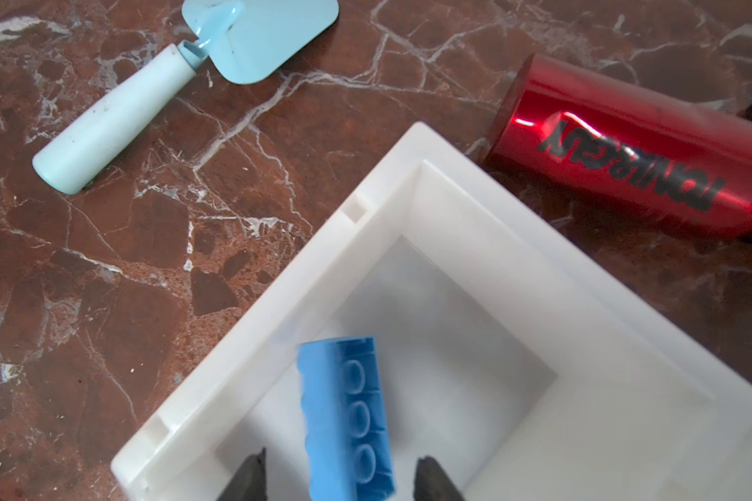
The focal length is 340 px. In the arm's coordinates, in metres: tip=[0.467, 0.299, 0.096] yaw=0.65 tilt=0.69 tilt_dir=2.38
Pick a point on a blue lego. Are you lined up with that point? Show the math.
Blue lego: pixel (346, 427)
Going straight down, the gripper lands at: (343, 442)
Offset right in the picture ≈ 0.002 m
Offset up in the picture ≈ 0.004 m
Picture right, in the arm's axes = (cos(yaw), sin(yaw)) = (cos(0.65), sin(0.65)) = (0.796, 0.605)
Picture up, in the arm's axes = (-sin(yaw), cos(yaw)) = (-0.605, 0.796)
Move = offset right · picture right + offset up · picture up = 0.002 · (0.796, 0.605) + 0.004 · (-0.605, 0.796) = (-0.001, 0.004) m
Target = tip + move = (0.467, 0.299) + (-0.001, 0.004) = (0.466, 0.303) m
Distance to move = √((-0.001)² + 0.004²) = 0.004 m
Lined up (within 0.02 m)? 0.004 < 0.02, so yes
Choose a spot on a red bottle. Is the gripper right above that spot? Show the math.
Red bottle: pixel (650, 165)
Going straight down, the gripper lands at: (343, 442)
Offset right in the picture ≈ 0.124 m
Offset up in the picture ≈ 0.098 m
Picture right, in the arm's axes = (cos(yaw), sin(yaw)) = (cos(0.65), sin(0.65)) = (0.796, 0.605)
Picture up, in the arm's axes = (-sin(yaw), cos(yaw)) = (-0.605, 0.796)
Move = offset right · picture right + offset up · picture up = 0.124 · (0.796, 0.605) + 0.098 · (-0.605, 0.796) = (0.039, 0.153) m
Target = tip + move = (0.467, 0.299) + (0.039, 0.153) = (0.506, 0.452) m
Distance to move = √(0.039² + 0.153²) = 0.158 m
Lined up (within 0.02 m)? 0.158 ≥ 0.02, so no
